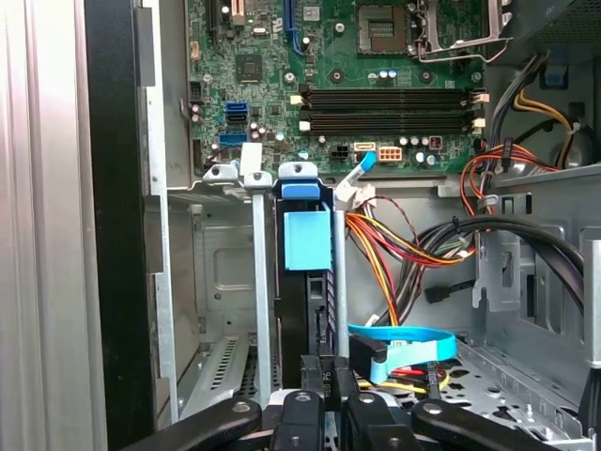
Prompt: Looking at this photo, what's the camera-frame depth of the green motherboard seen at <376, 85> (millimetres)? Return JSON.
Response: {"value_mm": 307}

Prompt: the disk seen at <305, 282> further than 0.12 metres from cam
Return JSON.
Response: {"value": true}

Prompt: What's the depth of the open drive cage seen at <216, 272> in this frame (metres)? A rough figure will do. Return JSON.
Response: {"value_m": 0.32}

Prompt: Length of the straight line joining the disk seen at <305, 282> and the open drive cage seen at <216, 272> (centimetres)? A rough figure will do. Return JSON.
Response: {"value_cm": 16}

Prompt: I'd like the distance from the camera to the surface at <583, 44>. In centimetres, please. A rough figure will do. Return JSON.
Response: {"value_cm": 29}

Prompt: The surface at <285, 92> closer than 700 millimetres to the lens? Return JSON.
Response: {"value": true}

